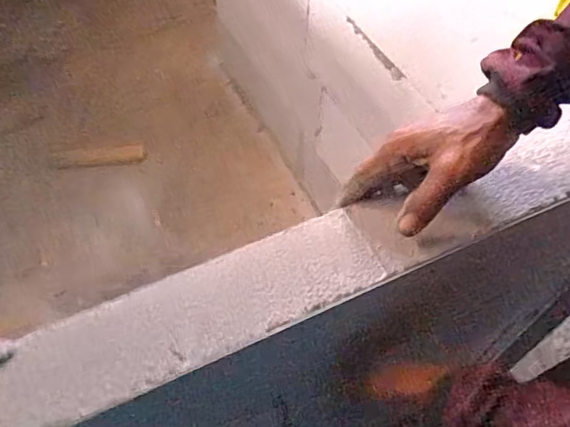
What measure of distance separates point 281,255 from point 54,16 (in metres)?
1.295

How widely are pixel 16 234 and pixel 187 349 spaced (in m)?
1.308

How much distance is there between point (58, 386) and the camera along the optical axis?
35.1 centimetres

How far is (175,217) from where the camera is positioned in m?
1.664

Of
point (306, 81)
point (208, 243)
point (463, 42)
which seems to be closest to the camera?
point (463, 42)

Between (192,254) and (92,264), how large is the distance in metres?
0.306

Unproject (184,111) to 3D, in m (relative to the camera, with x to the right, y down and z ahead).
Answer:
(-0.305, -0.310, 1.578)

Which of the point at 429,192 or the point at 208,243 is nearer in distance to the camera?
the point at 429,192

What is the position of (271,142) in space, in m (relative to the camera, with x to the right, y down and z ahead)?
(-0.041, -0.209, 1.541)

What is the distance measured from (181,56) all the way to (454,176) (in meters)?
1.343

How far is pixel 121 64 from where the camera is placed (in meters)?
1.549

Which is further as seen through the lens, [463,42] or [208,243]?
[208,243]

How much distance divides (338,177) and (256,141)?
0.430 meters

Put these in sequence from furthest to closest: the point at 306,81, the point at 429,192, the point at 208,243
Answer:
the point at 208,243 > the point at 306,81 > the point at 429,192

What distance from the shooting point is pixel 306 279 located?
0.402 metres

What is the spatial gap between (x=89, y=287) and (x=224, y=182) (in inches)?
20.79

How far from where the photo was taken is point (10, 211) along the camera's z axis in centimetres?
145.9

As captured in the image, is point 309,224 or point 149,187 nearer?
point 309,224

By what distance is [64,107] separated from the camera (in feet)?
4.974

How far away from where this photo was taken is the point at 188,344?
0.370 metres

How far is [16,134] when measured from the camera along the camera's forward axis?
4.788ft

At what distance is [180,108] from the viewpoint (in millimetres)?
1580

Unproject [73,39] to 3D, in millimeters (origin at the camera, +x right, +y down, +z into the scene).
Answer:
(-591, -486, 1455)
